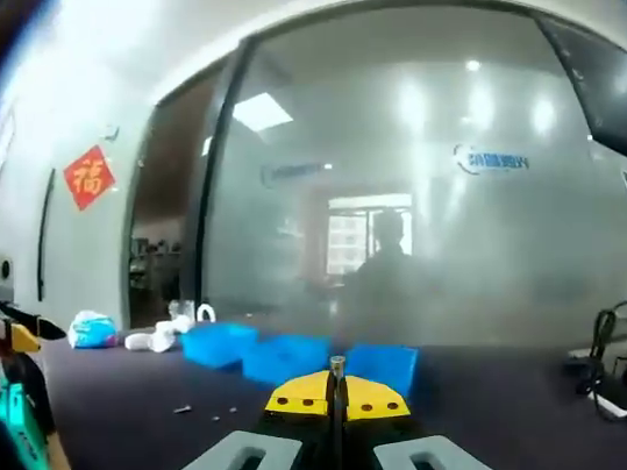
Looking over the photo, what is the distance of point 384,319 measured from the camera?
629 mm

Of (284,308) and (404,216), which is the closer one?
(404,216)

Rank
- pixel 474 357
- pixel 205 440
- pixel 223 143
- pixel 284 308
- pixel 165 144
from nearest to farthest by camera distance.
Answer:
pixel 205 440 < pixel 474 357 < pixel 284 308 < pixel 223 143 < pixel 165 144

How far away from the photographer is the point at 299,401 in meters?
0.074

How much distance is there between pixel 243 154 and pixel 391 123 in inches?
22.68

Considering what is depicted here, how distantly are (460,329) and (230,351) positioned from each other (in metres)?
0.568

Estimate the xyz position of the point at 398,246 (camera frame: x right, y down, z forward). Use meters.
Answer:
(0.229, 0.028, 0.642)

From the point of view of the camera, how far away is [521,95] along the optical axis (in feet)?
1.685

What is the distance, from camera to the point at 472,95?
593 millimetres

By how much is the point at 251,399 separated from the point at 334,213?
554 millimetres

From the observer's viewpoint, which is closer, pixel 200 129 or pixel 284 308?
pixel 284 308

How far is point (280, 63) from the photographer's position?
0.963 metres

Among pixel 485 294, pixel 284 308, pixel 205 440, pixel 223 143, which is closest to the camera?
pixel 205 440

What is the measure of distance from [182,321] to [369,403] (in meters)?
0.713

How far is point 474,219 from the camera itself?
56.1 centimetres

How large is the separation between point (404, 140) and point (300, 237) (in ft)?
1.445

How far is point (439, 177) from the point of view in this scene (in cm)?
61.7

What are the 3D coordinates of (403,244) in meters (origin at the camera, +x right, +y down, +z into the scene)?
(0.241, 0.025, 0.637)

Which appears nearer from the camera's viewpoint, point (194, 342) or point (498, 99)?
point (194, 342)

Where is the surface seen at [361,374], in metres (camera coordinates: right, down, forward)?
(0.083, 0.255, 0.397)

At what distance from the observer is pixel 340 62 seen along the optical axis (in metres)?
0.822

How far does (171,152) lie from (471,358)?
172.2cm

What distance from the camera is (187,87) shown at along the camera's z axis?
1392mm
